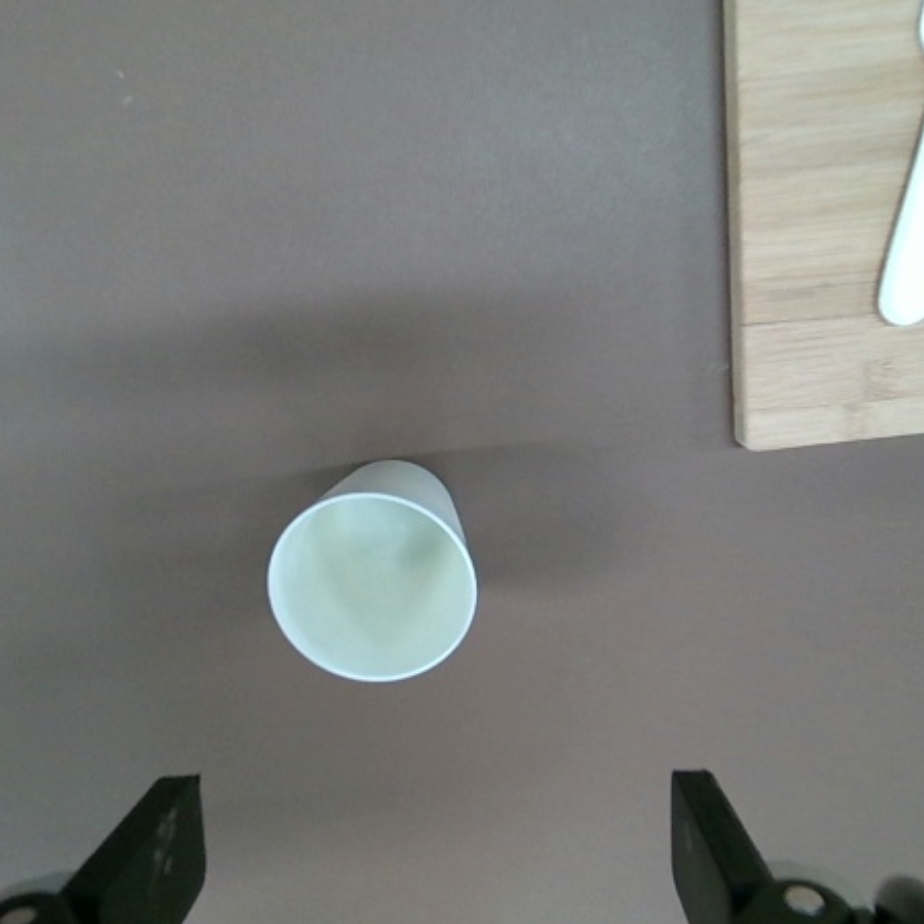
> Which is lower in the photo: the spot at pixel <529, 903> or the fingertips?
the spot at pixel <529, 903>
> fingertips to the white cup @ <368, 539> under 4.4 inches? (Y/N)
N
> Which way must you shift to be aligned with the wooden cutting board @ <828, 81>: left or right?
right
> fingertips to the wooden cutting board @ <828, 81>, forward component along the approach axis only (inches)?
about 6.4 inches
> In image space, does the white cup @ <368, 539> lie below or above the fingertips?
above
